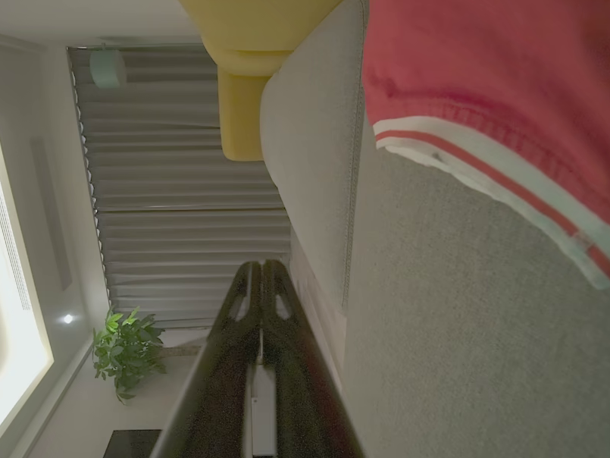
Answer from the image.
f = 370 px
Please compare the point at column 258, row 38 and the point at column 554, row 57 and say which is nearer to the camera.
The point at column 554, row 57.
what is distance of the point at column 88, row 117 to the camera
About 324.8 centimeters.
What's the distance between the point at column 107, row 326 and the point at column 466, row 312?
About 371.9 centimeters.
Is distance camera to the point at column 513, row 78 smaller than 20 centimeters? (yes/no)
Yes.
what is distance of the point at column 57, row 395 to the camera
About 298.5 centimeters.
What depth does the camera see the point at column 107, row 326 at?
About 327.1 centimeters.
